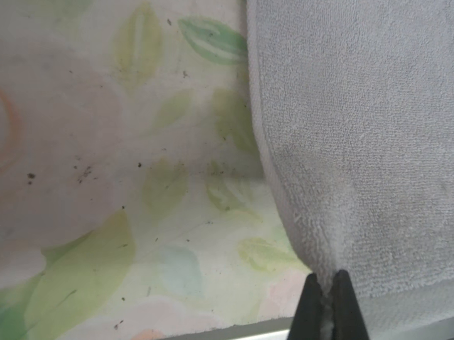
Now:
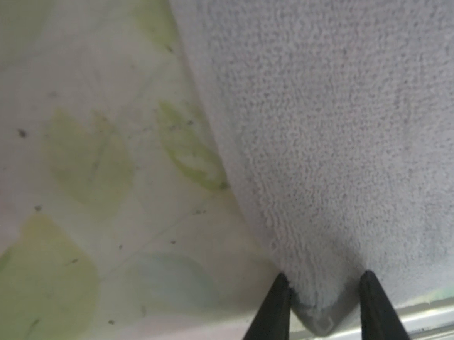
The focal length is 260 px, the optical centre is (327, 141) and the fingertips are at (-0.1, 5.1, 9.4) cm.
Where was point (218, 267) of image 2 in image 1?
[207, 263]
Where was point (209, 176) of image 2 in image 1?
[222, 201]
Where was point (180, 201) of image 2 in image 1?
[201, 214]
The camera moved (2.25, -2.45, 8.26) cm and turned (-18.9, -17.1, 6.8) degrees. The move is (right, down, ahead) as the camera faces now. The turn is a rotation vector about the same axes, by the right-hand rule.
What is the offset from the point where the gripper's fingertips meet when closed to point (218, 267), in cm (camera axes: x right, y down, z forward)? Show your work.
Match in image 1: (207, 263)
Lens distortion: small
Corrected for the turn = (207, 263) rotated by (18.9, 17.1, -6.8) degrees = (307, 171)
Parallax in y = 171 − 267 = -96 px
Pixels from centre = 171 − 141 = 30 px
Depth = (focal length × move down − pixels from centre × move ahead) / parallax = (260 × (-2.45) − 30 × 8.26) / (-96) = (-637 − 247.8) / (-96) = -884.8 / (-96) = 9.2 cm
Right of the camera ≈ -3.9 cm
Down from the camera ≈ 4.2 cm
From the fingertips = (right, down, depth) − fingertips = (-3.9, 4.2, 9.2) − (-0.1, 5.1, 9.4) = (-3.8, -0.9, -0.2) cm
If I closed now, would that point be between the fingertips? maybe
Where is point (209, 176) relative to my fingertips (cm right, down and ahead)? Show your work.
Match in image 1: (222, 201)
Lens distortion: small
Corrected for the turn = (222, 201) rotated by (18.9, 17.1, -6.8) degrees = (309, 119)
Parallax in x = 309 − 209 = 100 px
Pixels from centre = 309 − 327 = -18 px
Depth = (focal length × move right − pixels from centre × move ahead) / parallax = (260 × 2.25 − (-18) × 8.26) / 100 = (585 − (-148.68)) / 100 = 733.68 / 100 = 7.3 cm
Right of the camera = (x − centre x) × depth / focal length = (209 − 327) × 7.3 / 260 = -3.3 cm
Down from the camera = (y − centre y) × depth / focal length = (176 − 141) × 7.3 / 260 = 1.0 cm
From the fingertips = (right, down, depth) − fingertips = (-3.3, 1.0, 7.3) − (-0.1, 5.1, 9.4) = (-3.2, -4.1, -2.1) cm
If I closed now, would that point be between the fingertips? no
